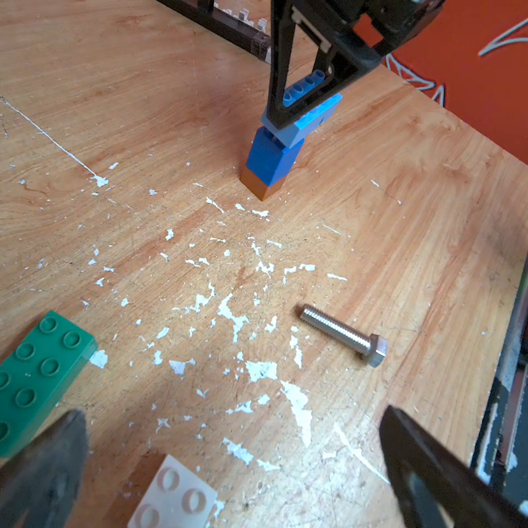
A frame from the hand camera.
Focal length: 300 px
Which edge of the image, left or right, should be trimmed inward to remove the green eight-stud brick seen at 1,419 while keeping the grey metal bolt seen at 370,345?
Answer: Left
For the green eight-stud brick seen at 1,419 to come early in a sideways sweep across the picture, which side should the sweep start on, right or left?
Answer: Left
Suppose a lens blur is added that grows stronger with distance from the camera. Which of the green eight-stud brick seen at 1,419 or the grey metal bolt seen at 370,345 would be more blurred?
Answer: The grey metal bolt
Without any mirroring error, which side of the gripper does the grey metal bolt seen at 370,345 show up on in the camera image, left or right?
Answer: Right
If the rule is 'grab the grey metal bolt seen at 370,345 unless it is closer to the camera than the green eight-stud brick seen at 1,419', should the grey metal bolt seen at 370,345 be grabbed?
Answer: Yes
